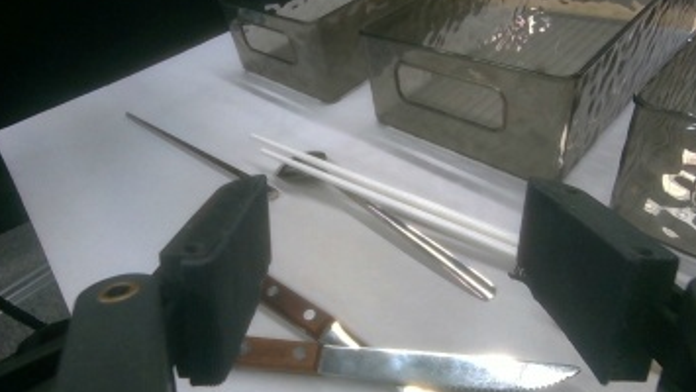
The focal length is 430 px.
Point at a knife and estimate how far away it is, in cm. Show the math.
Location: (465, 373)
Edge pixels: (405, 382), (407, 351)
Size in pixels = sqrt((407 - 405)^2 + (382 - 351)^2) = 31 px
Actual size ≈ 1.3 cm
Distance from the camera = focal length * actual size / size in pixels = 430 * 1.3 / 31 = 18.0 cm
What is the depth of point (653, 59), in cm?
31.1
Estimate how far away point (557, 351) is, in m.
0.186
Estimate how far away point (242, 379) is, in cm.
20.0
